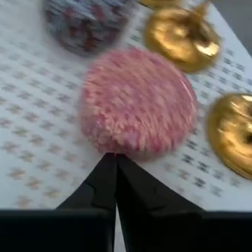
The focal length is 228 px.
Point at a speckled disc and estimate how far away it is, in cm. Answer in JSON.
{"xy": [90, 20], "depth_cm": 14.1}
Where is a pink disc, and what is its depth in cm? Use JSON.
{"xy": [138, 101], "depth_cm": 11.8}
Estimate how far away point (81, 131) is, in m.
0.13
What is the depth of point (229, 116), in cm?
15.6
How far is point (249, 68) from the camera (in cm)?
18.5
